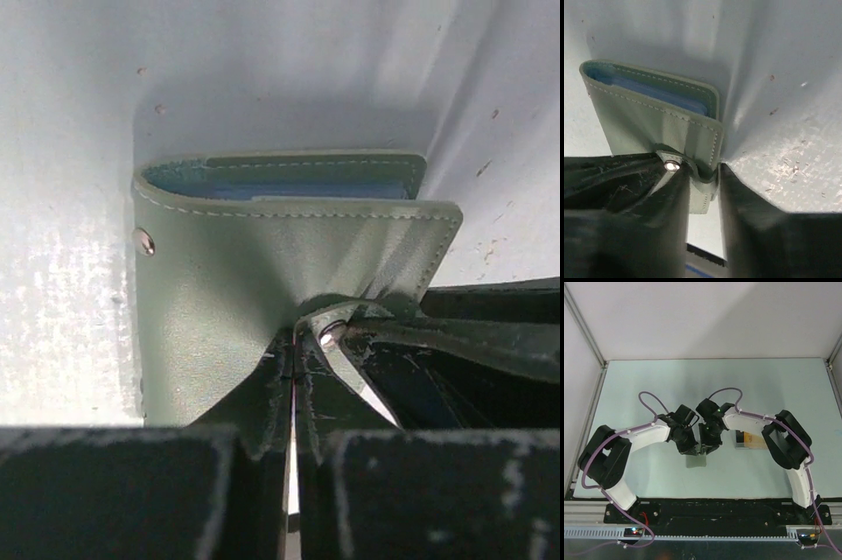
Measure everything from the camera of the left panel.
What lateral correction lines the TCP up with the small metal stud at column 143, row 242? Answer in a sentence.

The left-right offset of the small metal stud at column 143, row 242 with respect to the end effector is 3.6 cm left.

